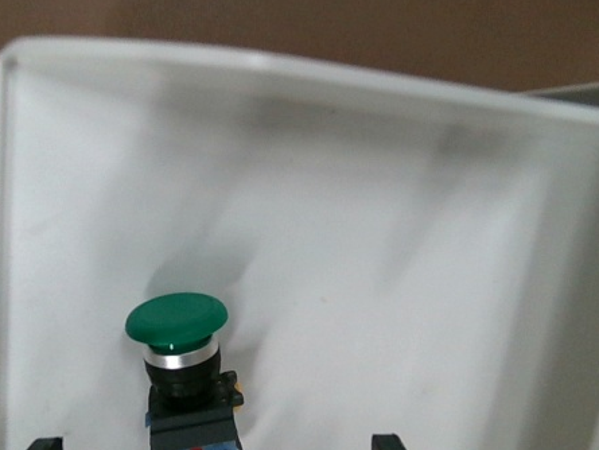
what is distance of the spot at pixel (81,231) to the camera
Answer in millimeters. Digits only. 186
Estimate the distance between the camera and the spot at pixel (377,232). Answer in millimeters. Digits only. 219
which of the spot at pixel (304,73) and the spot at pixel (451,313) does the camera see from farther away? spot at pixel (451,313)
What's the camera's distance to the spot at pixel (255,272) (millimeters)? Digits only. 209
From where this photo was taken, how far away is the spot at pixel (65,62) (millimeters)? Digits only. 171
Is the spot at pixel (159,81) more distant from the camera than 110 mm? Yep
